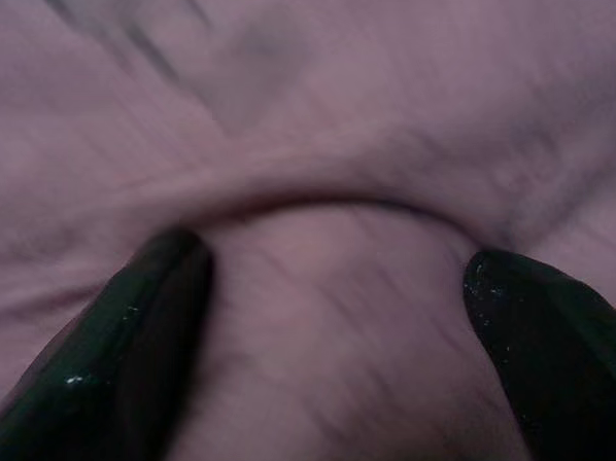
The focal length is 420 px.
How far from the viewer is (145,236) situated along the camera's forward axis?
9.2 cm

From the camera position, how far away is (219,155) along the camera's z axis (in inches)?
3.57

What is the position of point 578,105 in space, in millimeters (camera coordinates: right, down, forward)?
(58, -27, 89)

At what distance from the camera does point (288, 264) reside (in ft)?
0.294

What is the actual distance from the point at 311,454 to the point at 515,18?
94 mm

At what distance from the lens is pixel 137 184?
0.298ft

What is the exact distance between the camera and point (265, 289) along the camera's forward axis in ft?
0.292

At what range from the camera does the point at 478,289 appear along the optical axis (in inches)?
3.50

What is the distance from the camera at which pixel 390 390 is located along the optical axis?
3.15 inches

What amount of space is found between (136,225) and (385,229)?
54mm

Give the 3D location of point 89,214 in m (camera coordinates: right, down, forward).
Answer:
(-0.047, -0.003, 0.091)

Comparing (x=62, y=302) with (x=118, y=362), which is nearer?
(x=118, y=362)

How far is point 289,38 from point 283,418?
3.06 inches

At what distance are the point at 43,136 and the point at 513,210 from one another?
0.353 ft

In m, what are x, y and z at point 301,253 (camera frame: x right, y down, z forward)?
(-0.001, 0.005, 0.090)

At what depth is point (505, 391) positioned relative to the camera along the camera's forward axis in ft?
0.263

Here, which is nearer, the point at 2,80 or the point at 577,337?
the point at 577,337

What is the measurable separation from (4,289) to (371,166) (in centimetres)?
8.6

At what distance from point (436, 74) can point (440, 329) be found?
54mm

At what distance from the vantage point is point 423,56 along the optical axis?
0.087 m
